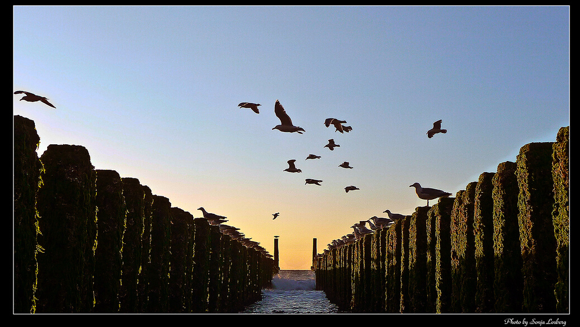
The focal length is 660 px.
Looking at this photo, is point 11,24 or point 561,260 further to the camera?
point 561,260

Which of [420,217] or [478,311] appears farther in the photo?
[420,217]

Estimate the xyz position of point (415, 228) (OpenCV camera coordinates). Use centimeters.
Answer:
(376, 197, 1979)

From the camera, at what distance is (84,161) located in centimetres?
1258

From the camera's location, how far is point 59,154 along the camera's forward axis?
12.4 meters

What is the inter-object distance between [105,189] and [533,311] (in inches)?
355

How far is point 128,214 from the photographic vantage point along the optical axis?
51.7ft

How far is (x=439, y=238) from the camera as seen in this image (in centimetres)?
1738

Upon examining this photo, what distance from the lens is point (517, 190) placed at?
13.1 meters

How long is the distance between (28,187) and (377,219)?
23.9 m

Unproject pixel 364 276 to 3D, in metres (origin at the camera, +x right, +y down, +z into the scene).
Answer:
(3.35, 5.03, 29.43)

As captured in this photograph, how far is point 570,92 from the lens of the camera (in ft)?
30.1

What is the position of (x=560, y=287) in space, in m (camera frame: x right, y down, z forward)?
(4.22, 1.94, 10.27)

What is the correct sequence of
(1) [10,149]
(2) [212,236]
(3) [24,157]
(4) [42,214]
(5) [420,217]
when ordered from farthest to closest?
(2) [212,236] > (5) [420,217] > (4) [42,214] > (3) [24,157] > (1) [10,149]

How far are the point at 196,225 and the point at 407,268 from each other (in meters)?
7.76

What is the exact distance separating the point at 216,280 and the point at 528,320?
18.5 metres

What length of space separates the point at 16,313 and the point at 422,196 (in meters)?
16.2

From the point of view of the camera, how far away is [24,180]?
9767 mm

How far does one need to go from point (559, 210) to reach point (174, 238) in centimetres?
1261

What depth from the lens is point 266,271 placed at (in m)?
68.6

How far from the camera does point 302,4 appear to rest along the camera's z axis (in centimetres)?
926

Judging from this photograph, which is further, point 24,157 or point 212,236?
point 212,236

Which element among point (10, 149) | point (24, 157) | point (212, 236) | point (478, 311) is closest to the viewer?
point (10, 149)
